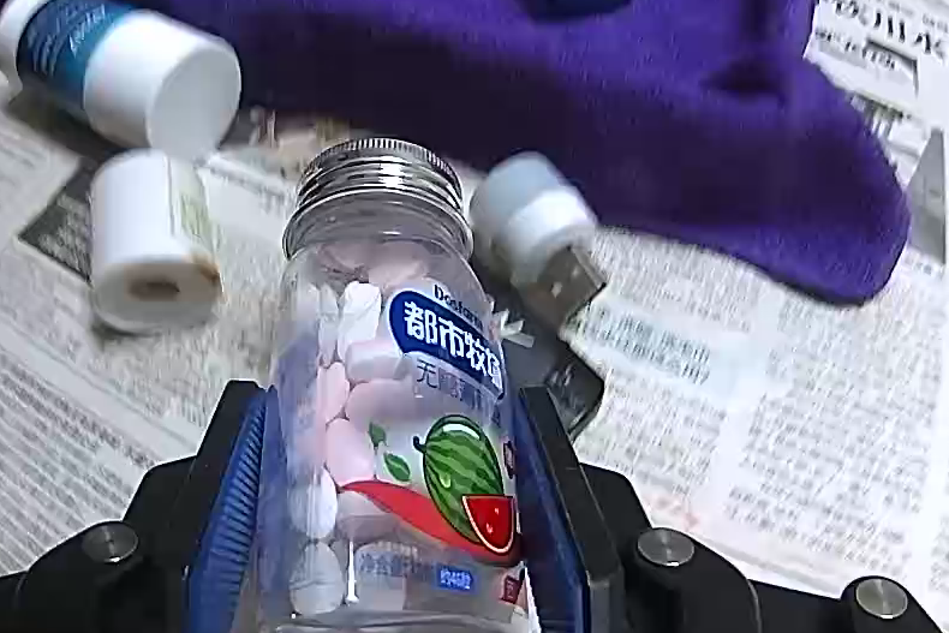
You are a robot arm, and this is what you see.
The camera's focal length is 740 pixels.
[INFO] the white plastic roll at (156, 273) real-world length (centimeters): 4.1
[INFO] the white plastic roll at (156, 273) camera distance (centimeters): 15.1
